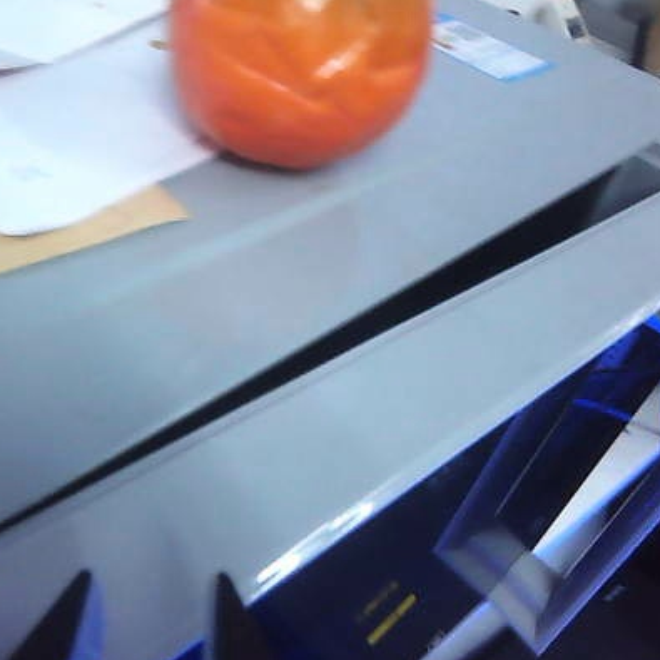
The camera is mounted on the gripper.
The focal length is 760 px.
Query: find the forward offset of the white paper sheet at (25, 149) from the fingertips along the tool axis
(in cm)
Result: 13.7 cm
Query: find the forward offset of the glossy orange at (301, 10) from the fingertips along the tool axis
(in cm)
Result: 12.8 cm
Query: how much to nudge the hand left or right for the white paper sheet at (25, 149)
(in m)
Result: left: 0.048 m
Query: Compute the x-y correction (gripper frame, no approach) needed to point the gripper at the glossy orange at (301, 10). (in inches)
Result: right: 1.0 in and up: 1.9 in
